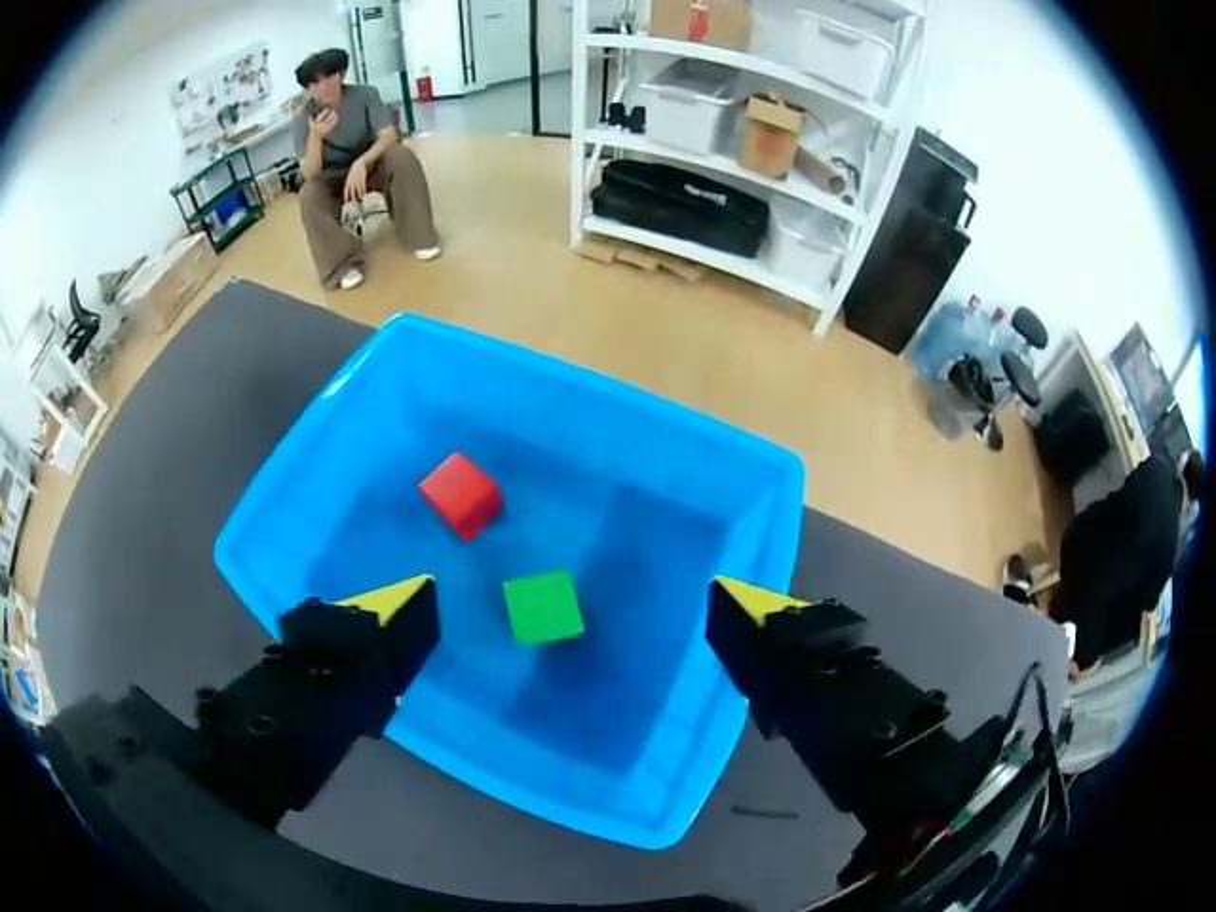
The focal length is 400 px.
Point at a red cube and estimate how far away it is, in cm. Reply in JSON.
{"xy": [458, 489], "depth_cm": 19.1}
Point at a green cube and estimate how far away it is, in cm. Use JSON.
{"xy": [542, 603], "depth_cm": 16.4}
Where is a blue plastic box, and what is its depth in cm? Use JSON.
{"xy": [601, 732], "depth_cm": 15.7}
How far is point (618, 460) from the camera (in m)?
0.213
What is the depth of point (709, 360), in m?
1.296
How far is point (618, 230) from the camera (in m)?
1.469
